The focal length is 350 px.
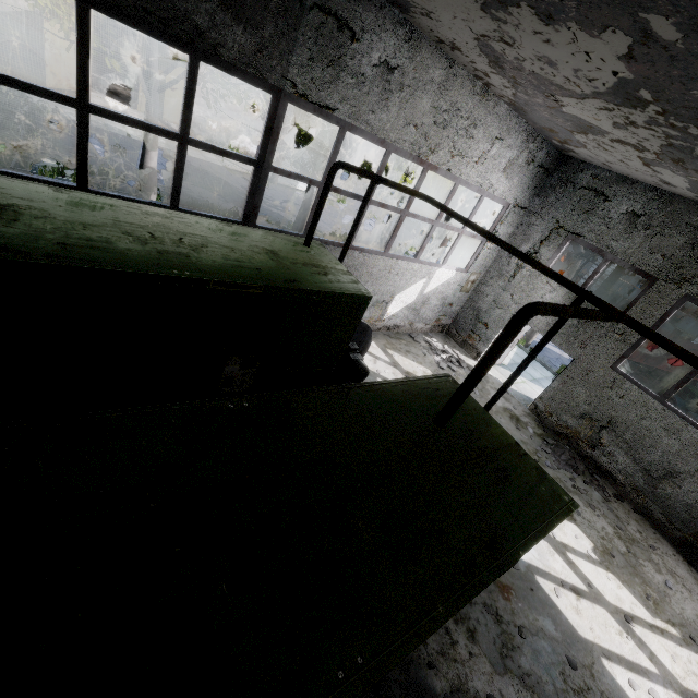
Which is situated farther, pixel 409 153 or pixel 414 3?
pixel 409 153

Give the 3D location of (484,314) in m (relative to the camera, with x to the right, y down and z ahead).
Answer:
(4.98, -1.26, 12.81)

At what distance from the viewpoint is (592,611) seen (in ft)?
20.7

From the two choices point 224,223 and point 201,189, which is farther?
point 201,189

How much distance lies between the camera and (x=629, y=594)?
699 cm

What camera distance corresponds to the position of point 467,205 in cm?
1269

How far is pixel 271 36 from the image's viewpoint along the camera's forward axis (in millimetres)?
5367

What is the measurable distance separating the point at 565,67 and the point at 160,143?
21.9m

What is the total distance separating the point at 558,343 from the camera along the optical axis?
10922 mm

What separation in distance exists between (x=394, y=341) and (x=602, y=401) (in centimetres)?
628

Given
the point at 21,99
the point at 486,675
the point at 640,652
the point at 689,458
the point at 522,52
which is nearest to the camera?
the point at 486,675

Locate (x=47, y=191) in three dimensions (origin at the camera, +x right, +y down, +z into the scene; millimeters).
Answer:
(-3733, -1951, 4320)

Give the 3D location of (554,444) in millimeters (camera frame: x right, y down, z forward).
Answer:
(6061, 2813, 10289)

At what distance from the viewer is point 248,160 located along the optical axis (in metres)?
6.38

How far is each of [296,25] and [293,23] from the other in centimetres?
4

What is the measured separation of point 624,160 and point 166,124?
25908 millimetres

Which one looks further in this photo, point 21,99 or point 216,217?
point 21,99

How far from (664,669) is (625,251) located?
918cm

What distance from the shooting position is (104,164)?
1291cm

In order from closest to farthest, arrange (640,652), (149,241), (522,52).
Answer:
1. (149,241)
2. (522,52)
3. (640,652)

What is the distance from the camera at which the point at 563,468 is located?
9.67 metres

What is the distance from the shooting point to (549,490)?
360cm

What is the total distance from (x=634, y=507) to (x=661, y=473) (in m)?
1.23
